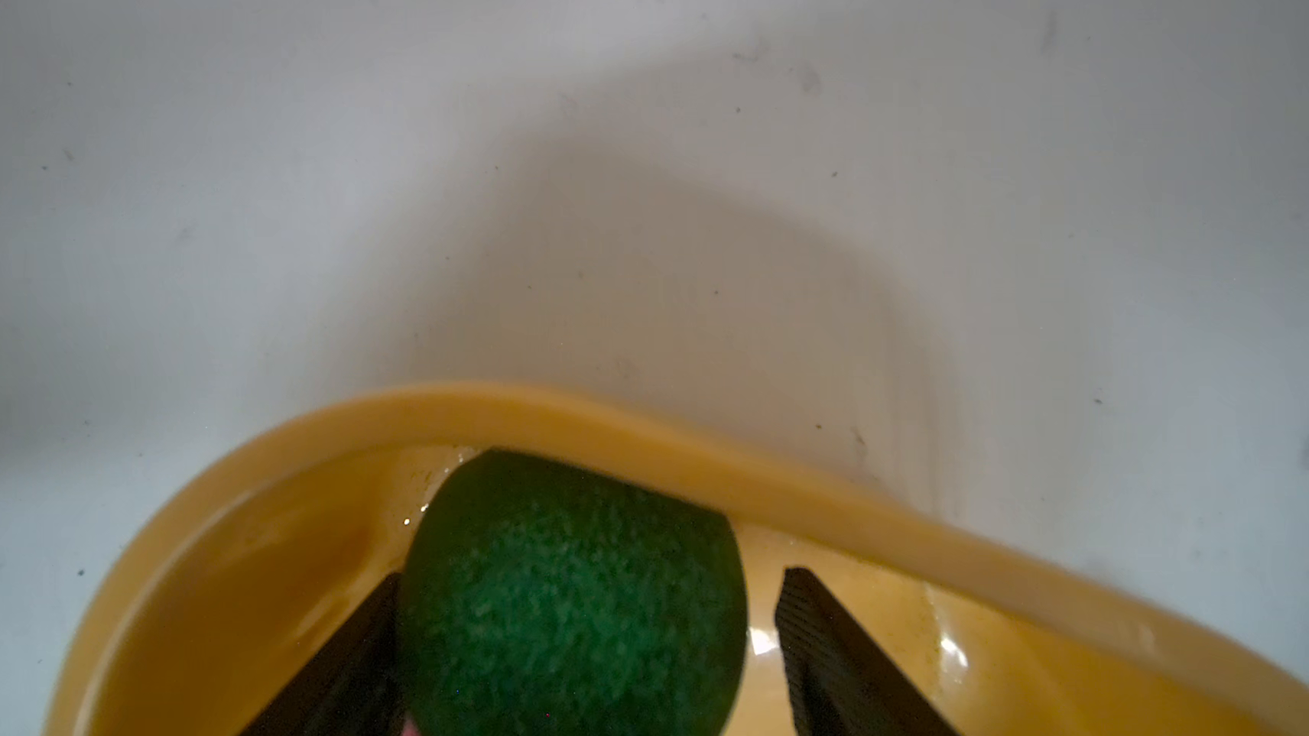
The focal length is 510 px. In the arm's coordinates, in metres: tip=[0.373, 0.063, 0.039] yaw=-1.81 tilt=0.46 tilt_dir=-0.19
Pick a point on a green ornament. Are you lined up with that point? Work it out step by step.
Green ornament: pixel (571, 624)
Spot straight below the gripper: (590, 604)
Offset right in the picture: about -0.003 m
Offset up in the picture: about 0.008 m (measured in the arm's xy plane; from this camera angle, the point appears below the landing spot)
Picture right, in the arm's axes = (cos(yaw), sin(yaw)) = (cos(-1.81), sin(-1.81)) = (-0.237, -0.972)
Picture up, in the arm's axes = (-sin(yaw), cos(yaw)) = (0.972, -0.237)
Move = offset right * picture right + offset up * picture up = -0.003 * (-0.237, -0.972) + 0.008 * (0.972, -0.237) = (0.008, 0.001) m
New position = tip + move = (0.373, 0.063) + (0.008, 0.001) = (0.381, 0.064) m
Length of the move = sqrt(0.008^2 + 0.001^2) = 0.008 m
Lined up (within 0.02 m)? 0.008 < 0.02, so yes
